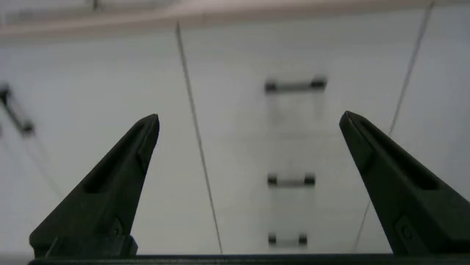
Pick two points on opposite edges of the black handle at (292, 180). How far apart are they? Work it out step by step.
Actual size ≈ 10.0 cm
Opposite edges: (267, 180), (315, 180)
Size in the image = 315 - 267 = 48 px
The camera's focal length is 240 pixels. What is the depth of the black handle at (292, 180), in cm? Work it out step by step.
Depth = focal length * actual size / size in the image = 240 * 10.0 / 48 = 50.0 cm
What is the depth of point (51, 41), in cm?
36.9
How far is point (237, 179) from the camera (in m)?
0.508
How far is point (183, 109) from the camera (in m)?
0.424
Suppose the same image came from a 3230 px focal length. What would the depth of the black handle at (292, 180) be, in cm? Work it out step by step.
Depth = focal length * actual size / size in the image = 3230 * 10.0 / 48 = 672.9 cm
